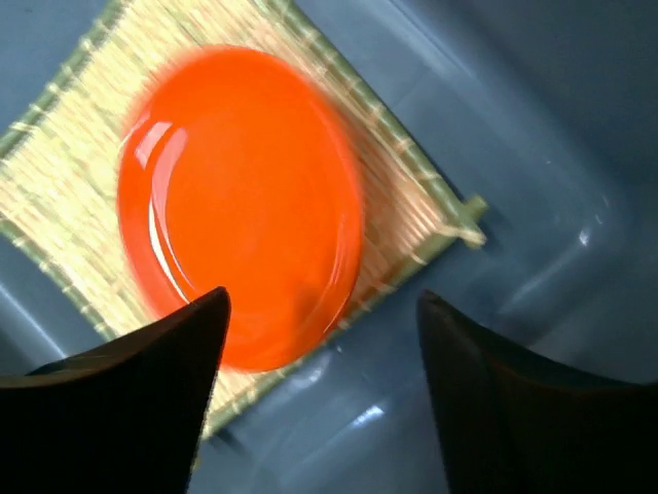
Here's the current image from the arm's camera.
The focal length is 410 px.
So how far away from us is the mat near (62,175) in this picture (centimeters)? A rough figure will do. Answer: 23 centimeters.
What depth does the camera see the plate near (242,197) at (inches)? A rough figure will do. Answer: 8 inches.
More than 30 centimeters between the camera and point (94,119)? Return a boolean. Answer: False
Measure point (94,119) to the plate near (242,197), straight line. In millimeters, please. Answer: 103 millimeters.
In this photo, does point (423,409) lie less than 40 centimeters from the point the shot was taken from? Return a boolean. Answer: True
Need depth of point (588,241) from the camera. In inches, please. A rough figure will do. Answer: 7 inches.
